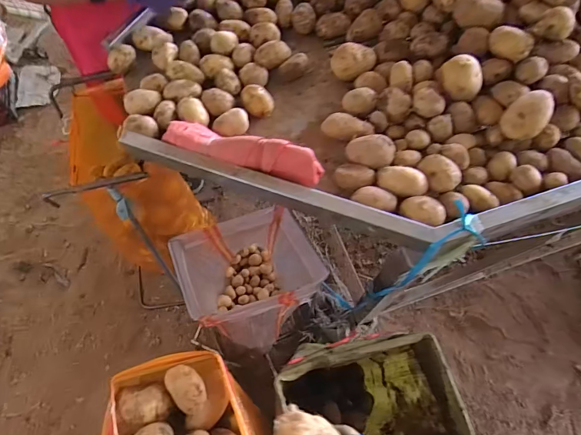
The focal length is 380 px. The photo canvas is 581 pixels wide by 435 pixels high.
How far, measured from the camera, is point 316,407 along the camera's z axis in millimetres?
1263

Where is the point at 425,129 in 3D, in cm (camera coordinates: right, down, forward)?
(24.3, -16.1, 71.4)

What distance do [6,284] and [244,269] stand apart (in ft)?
3.032

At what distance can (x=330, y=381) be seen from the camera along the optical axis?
119.3cm

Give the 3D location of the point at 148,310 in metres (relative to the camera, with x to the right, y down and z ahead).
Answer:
(-0.520, 0.339, 1.340)

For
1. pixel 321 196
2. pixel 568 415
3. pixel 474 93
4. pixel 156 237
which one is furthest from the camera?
pixel 568 415

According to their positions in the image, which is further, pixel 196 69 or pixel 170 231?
pixel 170 231

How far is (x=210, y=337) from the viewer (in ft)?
4.275

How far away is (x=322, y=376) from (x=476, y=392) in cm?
54.1

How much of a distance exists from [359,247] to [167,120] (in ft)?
3.292

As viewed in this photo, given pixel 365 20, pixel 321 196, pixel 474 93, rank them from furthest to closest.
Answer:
pixel 365 20 → pixel 474 93 → pixel 321 196

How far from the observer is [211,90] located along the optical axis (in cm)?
73.3

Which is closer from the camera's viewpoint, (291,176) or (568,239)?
(291,176)

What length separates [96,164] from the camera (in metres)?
1.091

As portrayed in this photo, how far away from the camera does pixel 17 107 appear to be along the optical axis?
68.12 inches

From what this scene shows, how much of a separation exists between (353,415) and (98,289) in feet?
3.242

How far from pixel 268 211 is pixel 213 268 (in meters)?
0.359

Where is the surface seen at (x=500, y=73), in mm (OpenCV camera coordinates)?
(378, -262, 725)

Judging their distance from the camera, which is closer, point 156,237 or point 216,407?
point 216,407

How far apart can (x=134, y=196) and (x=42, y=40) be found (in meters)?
1.631

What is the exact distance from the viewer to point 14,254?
1.402m

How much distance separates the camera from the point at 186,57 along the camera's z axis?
785 mm

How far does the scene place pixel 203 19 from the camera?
84.4 cm
